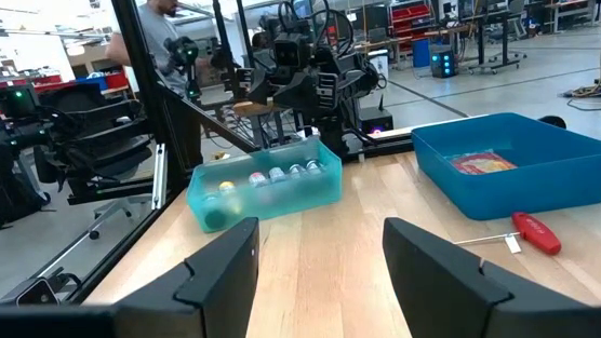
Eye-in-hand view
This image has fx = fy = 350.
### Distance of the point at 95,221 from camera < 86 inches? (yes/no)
No.

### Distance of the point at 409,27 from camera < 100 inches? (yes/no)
No.

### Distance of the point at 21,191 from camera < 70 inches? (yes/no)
No.

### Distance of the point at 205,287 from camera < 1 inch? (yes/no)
No.

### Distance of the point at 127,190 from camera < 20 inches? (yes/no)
No.

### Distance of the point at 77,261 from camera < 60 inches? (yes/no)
No.

